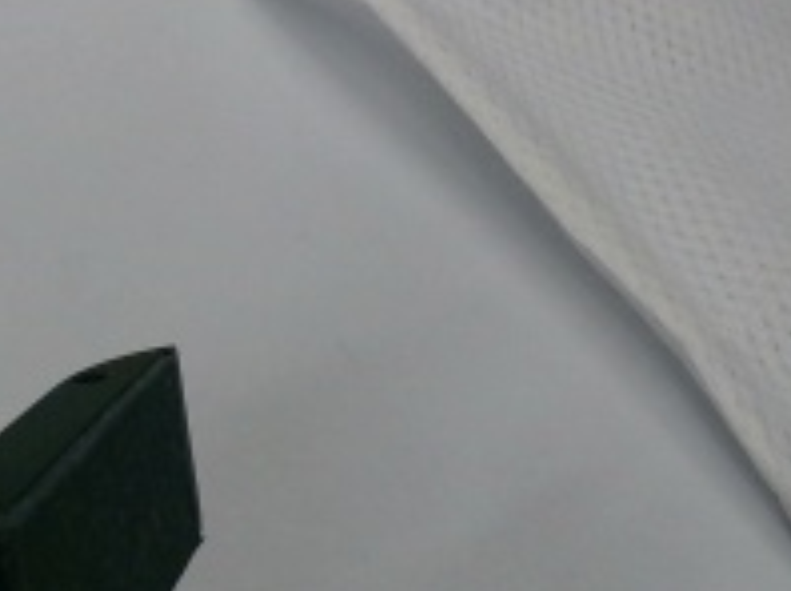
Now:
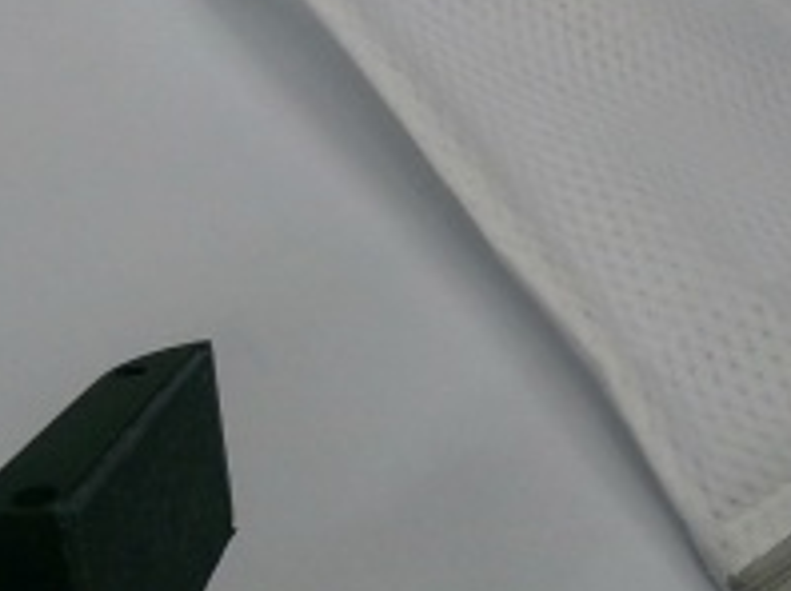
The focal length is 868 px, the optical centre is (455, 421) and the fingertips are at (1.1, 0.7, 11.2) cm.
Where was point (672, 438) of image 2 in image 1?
[759, 413]
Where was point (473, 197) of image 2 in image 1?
[550, 192]
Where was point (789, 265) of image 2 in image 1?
out of view
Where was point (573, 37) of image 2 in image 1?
[641, 38]
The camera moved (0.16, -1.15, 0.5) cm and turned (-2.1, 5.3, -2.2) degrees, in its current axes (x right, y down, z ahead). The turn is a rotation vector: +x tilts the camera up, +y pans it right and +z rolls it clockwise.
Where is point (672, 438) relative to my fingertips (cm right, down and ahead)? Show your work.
In image 1: (759, 413)
Lens distortion: small
Without the rotation = (759, 413) rotated by (2.1, -5.3, 2.2) degrees = (672, 392)
Disparity in y = 392 - 438 = -46 px
Pixels from centre = 392 - 421 = -29 px
Depth = (focal length * move down - pixels from centre * move ahead) / disparity = (868 * (-1.15) - (-29) * 0.5) / (-46) = (-998.2 - (-14.5)) / (-46) = -983.7 / (-46) = 21.4 cm
Right of the camera = (x - centre x) * depth / focal length = (672 - 455) * 21.4 / 868 = 5.3 cm
Down from the camera = (y - centre y) * depth / focal length = (438 - 421) * 21.4 / 868 = 0.4 cm
Offset = (right, down, depth) - fingertips = (5.3, 0.4, 21.4) - (1.1, 0.7, 11.2) = (4.2, -0.3, 10.2) cm
Between the fingers? no
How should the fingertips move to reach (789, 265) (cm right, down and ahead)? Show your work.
In image 1: out of view, so can't triangulate
Depth ≈ 25.8 cm
Right of the camera = (x - centre x) * depth / focal length = (789 - 455) * 25.8 / 868 = 9.9 cm
Down from the camera = (y - centre y) * depth / focal length = (265 - 421) * 25.8 / 868 = -4.6 cm
Offset = (right, down, depth) - fingertips = (9.9, -4.6, 25.8) - (1.1, 0.7, 11.2) = (8.8, -5.3, 14.6) cm
Between the fingers? no
